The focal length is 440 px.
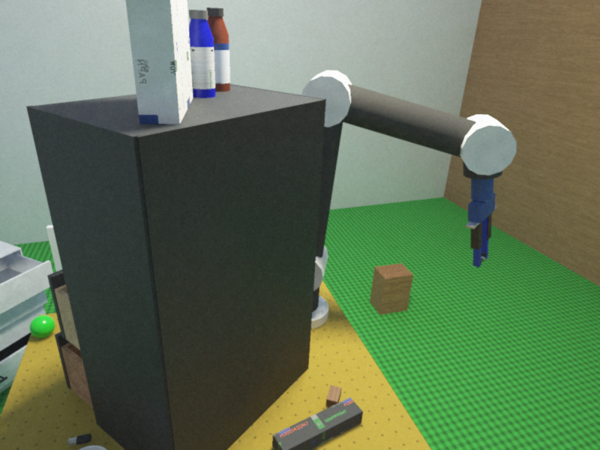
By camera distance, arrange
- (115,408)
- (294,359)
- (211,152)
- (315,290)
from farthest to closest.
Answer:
(315,290) → (294,359) → (115,408) → (211,152)

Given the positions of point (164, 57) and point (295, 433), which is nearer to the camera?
point (164, 57)

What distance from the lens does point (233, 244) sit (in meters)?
0.692

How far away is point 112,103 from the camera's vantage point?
26.57 inches

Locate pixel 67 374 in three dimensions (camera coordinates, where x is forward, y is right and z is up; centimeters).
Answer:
(94.6, -50.6, -32.5)

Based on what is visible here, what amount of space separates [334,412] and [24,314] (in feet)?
5.570

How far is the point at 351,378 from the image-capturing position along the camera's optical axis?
1042mm

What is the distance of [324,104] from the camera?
2.601ft

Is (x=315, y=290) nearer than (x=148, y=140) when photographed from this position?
No

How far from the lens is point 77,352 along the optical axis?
94.3 centimetres

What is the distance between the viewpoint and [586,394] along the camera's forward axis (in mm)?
2209

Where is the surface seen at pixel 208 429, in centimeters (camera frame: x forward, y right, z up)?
(78.3, -16.4, -36.8)

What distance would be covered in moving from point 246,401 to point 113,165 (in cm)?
55.0

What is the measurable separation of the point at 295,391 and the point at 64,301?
0.524 m

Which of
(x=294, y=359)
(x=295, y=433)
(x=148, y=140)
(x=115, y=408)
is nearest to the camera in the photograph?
(x=148, y=140)

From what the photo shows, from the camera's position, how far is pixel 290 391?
3.269 ft

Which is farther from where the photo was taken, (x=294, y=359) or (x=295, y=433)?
(x=294, y=359)

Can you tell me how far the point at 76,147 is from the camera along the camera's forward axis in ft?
1.894

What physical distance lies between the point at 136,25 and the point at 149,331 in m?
0.403

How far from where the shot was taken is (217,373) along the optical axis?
75.5 cm

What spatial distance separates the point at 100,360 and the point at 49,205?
0.288m

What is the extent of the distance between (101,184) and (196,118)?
0.154m

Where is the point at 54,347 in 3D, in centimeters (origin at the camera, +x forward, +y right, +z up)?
(109.5, -61.8, -30.9)
